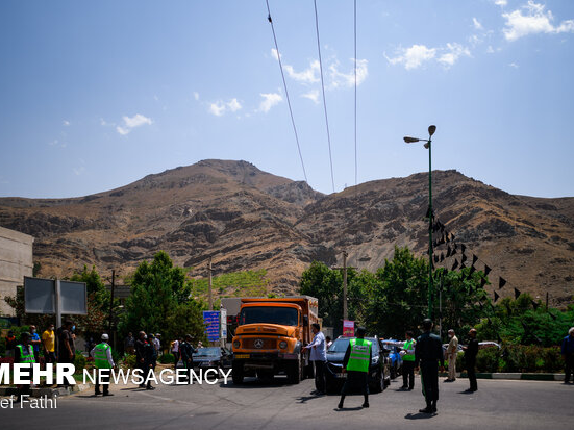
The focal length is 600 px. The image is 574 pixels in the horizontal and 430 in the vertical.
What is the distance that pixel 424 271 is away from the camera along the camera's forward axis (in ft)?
231

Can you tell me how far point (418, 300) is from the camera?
63.6 m

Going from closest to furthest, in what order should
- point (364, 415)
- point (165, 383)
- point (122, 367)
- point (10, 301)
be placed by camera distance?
point (364, 415) → point (165, 383) → point (122, 367) → point (10, 301)

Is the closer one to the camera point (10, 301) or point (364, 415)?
point (364, 415)

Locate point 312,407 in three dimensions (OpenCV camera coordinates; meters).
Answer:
(0.53, 4.08, 12.64)

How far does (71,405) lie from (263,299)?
29.0ft

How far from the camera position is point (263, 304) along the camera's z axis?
20.3 metres

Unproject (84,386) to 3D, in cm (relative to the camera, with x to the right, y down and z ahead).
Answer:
(-612, 521, 1808)

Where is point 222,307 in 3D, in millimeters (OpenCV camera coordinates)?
(-4069, 5848, 37669)

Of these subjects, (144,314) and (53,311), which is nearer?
(53,311)

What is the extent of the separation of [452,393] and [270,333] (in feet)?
19.2

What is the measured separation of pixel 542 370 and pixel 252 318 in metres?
11.1

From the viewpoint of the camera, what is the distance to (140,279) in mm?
78353

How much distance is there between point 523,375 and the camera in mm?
21661

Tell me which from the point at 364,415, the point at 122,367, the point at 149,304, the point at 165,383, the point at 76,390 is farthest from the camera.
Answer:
the point at 149,304

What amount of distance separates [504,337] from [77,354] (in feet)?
67.1

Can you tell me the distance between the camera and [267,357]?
1867 cm

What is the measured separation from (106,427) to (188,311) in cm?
3045

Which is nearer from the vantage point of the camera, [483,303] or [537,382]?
[537,382]

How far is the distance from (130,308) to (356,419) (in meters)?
36.8

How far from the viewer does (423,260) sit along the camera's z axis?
71821mm

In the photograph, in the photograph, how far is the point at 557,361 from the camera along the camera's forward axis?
2203 centimetres

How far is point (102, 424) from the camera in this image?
1016 centimetres
